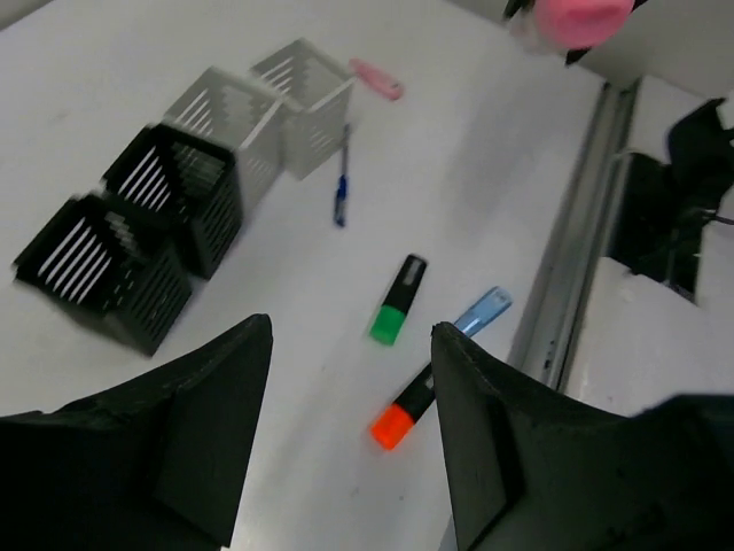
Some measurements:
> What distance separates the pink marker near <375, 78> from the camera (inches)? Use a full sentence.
The distance between the lens and the pink marker near <375, 78> is 23.6 inches.
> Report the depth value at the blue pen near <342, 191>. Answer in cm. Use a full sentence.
Looking through the camera, the blue pen near <342, 191> is about 50.8 centimeters away.
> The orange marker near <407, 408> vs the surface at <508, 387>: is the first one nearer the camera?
No
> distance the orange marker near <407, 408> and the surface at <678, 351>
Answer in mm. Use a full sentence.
The orange marker near <407, 408> and the surface at <678, 351> sit about 326 millimeters from each other.
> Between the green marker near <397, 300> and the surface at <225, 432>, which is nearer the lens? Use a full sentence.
Comparing the surface at <225, 432> with the green marker near <397, 300>, the nearer to the camera is the surface at <225, 432>.
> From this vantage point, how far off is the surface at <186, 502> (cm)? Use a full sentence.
In this image, the depth of the surface at <186, 502> is roughly 8.6 centimeters.
